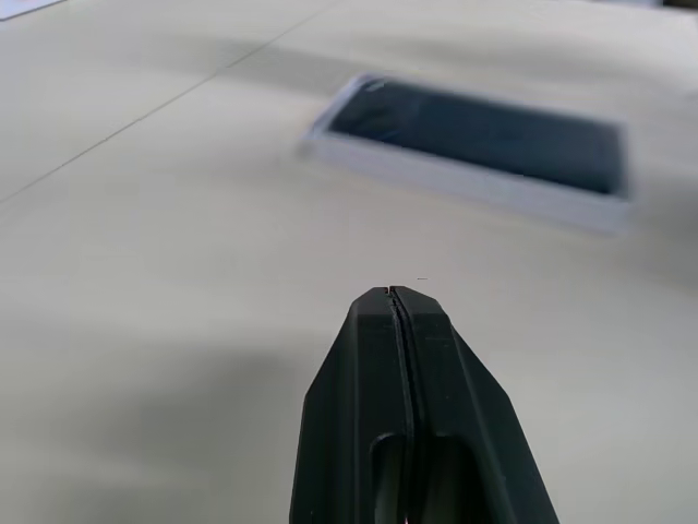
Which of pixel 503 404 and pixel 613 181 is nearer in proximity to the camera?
pixel 503 404

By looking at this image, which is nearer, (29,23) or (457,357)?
(457,357)

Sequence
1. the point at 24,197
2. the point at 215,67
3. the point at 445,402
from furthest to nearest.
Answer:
the point at 215,67, the point at 24,197, the point at 445,402

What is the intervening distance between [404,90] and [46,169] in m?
0.203

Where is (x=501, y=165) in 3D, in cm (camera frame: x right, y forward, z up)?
(8.0, 22.4, 5.1)

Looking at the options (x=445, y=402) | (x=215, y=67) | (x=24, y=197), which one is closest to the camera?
(x=445, y=402)

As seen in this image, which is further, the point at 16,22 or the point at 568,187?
the point at 16,22

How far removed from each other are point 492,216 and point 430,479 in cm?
16.0

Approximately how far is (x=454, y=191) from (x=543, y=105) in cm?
12.0

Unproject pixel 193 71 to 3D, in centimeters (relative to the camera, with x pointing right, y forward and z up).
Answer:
(-10.0, 27.5, 12.4)

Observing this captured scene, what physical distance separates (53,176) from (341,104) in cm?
15.5

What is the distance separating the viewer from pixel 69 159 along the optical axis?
0.676 feet

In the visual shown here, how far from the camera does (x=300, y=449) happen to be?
0.061 m

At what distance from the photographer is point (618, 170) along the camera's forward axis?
9.08 inches

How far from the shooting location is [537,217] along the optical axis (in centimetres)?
20.3

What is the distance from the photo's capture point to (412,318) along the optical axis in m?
0.074

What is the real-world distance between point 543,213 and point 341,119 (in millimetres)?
119

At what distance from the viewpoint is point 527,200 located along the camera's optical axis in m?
0.210

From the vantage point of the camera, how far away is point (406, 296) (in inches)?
3.28

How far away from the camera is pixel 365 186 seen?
209 millimetres

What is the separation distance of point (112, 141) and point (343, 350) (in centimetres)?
20.7

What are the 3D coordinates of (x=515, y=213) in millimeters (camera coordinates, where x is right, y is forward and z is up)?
(79, 204, 24)

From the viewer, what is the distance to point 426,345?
0.069 m
